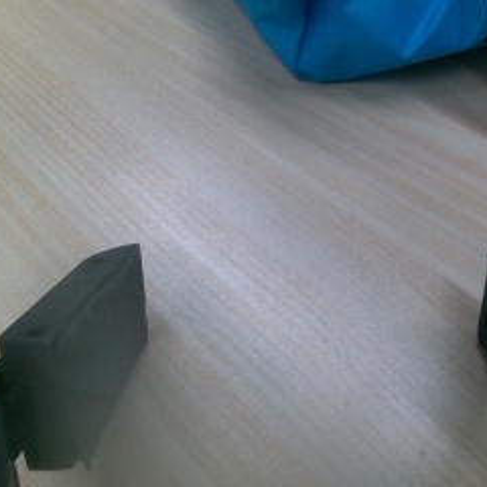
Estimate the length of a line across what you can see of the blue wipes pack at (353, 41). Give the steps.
Real size ≈ 6.4 cm
Endpoints: (264, 41), (485, 41)
Apparent size = 485 - 264 = 221 px
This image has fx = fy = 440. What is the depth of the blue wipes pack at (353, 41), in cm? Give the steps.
Depth = focal length * real size / apparent size = 440 * 6.4 / 221 = 12.7 cm
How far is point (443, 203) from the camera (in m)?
0.12
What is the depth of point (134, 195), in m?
0.12
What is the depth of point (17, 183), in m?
0.12
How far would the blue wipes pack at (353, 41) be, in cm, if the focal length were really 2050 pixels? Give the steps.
Depth = focal length * real size / apparent size = 2050 * 6.4 / 221 = 59.4 cm
